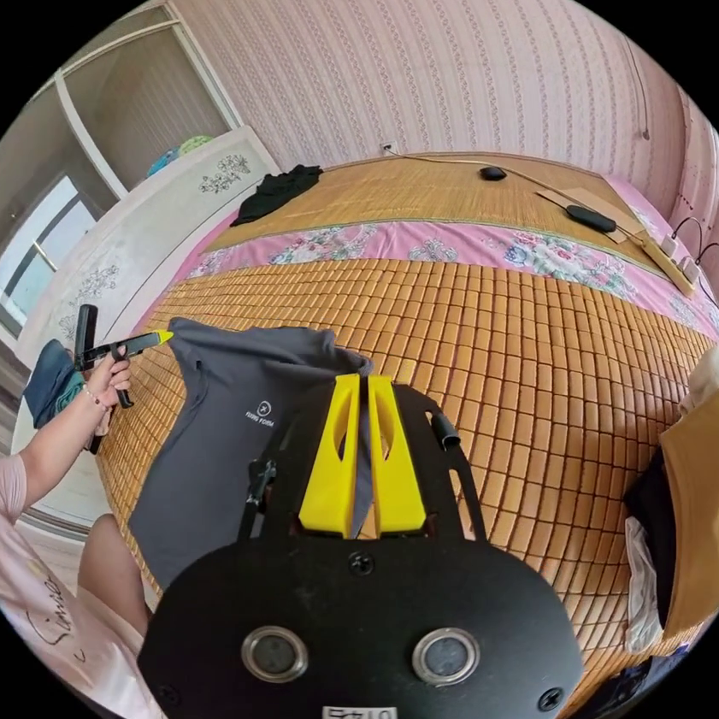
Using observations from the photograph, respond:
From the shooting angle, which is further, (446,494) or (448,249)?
(448,249)

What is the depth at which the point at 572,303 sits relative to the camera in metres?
0.275

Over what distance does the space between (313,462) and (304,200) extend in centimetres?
105.9

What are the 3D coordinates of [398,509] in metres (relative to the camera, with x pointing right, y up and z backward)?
(0.011, -0.041, -0.058)

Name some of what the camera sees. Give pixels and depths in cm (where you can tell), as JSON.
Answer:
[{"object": "gray short-sleeve shirt", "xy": [216, 444]}, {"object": "orange tile mat", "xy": [507, 368], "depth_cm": 26.1}, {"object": "black garment", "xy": [277, 185], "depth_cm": 98.2}]

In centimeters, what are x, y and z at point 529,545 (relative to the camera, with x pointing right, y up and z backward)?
(16.8, -17.8, -15.2)

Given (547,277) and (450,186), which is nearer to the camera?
(547,277)

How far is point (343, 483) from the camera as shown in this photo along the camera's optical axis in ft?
0.216

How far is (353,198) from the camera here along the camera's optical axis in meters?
0.698

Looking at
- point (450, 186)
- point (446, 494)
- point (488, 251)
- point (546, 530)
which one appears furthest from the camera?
point (450, 186)

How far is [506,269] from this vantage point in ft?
1.145

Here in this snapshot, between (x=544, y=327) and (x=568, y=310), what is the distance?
6.3cm

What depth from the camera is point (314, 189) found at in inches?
36.00

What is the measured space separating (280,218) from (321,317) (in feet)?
2.171

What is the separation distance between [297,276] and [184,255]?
882mm

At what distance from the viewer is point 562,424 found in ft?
0.671

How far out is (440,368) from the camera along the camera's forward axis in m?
0.289

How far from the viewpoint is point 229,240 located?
0.883 meters
